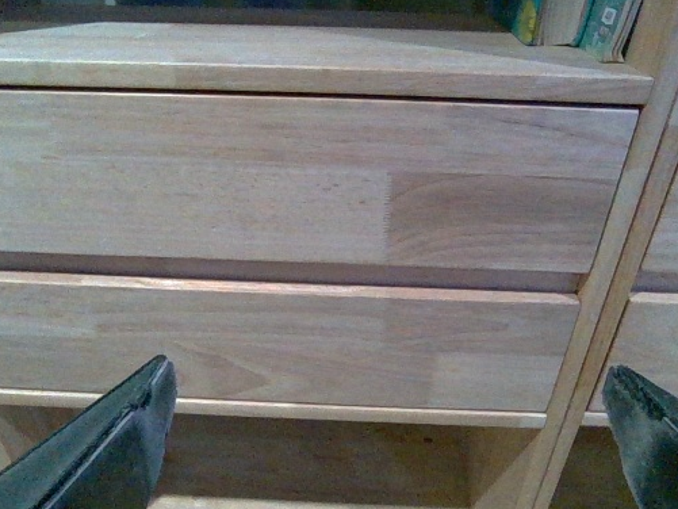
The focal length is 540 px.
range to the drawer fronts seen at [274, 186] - 41 cm.
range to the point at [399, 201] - 41 cm.
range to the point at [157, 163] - 40 cm.
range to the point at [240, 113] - 38 cm.
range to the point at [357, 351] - 49 cm.
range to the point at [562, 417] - 52 cm.
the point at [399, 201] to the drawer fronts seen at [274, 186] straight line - 9 cm.
